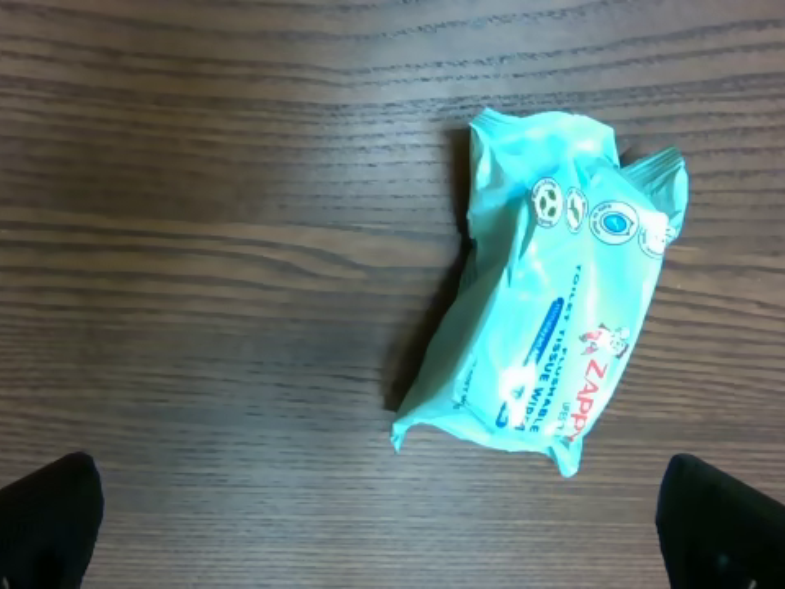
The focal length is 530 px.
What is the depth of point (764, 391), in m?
0.223
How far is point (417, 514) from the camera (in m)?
0.226
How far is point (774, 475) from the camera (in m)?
0.237
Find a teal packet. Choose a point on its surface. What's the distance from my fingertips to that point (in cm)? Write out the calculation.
Where the fingertips would meet: at (364, 484), depth ≈ 9.5 cm
Teal packet: at (576, 220), depth ≈ 15.8 cm
Ahead = object depth - fingertip depth = 15.8 - 9.5 = 6.3 cm
Right of the fingertips ≈ 6.2 cm
Down from the fingertips ≈ -5.6 cm
Distance = √(ahead² + right² + down²) = √(6.3² + 6.2² + (-5.6)²) = 10.5 cm
